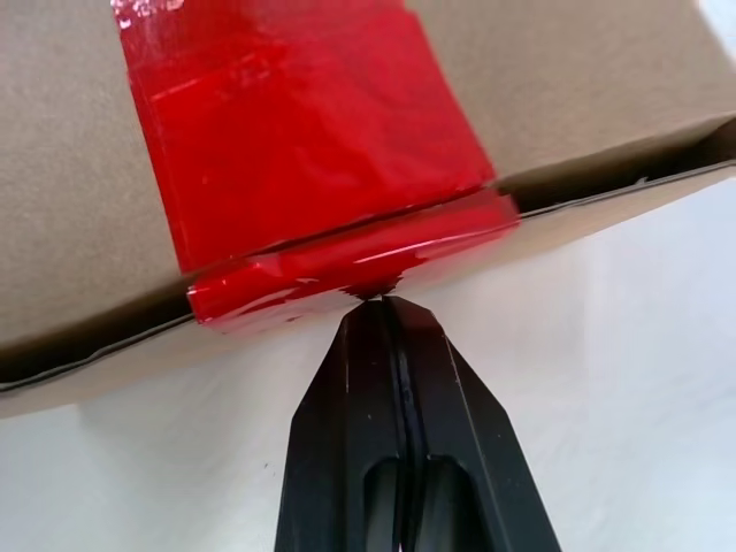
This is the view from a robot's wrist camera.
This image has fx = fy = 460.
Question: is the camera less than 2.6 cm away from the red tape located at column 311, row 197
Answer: nope

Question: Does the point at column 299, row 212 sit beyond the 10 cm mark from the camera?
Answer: nope

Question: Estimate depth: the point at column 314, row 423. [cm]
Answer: It's 6.2 cm away.

